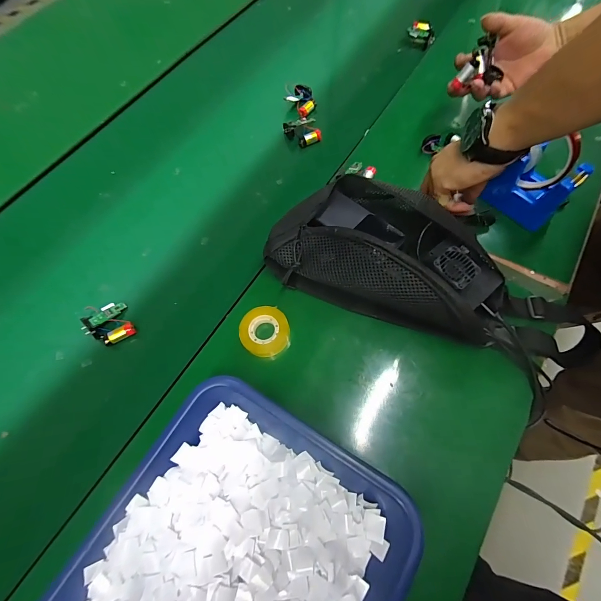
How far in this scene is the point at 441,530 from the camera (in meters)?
0.300

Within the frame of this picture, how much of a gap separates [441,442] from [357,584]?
0.490 feet

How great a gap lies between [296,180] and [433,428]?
402mm

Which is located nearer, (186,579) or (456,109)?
(186,579)

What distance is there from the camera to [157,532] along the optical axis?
287mm

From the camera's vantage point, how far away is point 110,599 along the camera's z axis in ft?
0.914

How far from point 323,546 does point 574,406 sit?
0.511 m

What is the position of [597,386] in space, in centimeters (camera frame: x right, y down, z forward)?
(46.7, 13.5, 49.5)

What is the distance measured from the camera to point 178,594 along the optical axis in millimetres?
267

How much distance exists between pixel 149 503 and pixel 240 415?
0.111 m

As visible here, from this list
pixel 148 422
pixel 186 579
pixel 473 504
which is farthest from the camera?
pixel 148 422

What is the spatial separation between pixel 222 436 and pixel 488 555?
91.5 centimetres

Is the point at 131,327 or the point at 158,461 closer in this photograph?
the point at 158,461

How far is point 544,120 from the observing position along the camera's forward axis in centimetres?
26.1

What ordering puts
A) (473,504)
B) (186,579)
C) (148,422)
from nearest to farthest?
(186,579)
(473,504)
(148,422)

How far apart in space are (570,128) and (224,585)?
470mm

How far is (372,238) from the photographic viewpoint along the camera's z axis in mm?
353

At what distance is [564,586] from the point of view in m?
0.858

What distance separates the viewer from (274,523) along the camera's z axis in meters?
0.290

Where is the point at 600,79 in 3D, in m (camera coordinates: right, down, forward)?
(0.207, -0.152, 0.217)

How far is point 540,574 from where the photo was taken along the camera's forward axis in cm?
86.8

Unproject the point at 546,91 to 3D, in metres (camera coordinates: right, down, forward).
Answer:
(0.193, -0.165, 0.248)

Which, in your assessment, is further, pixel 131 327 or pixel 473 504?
pixel 131 327
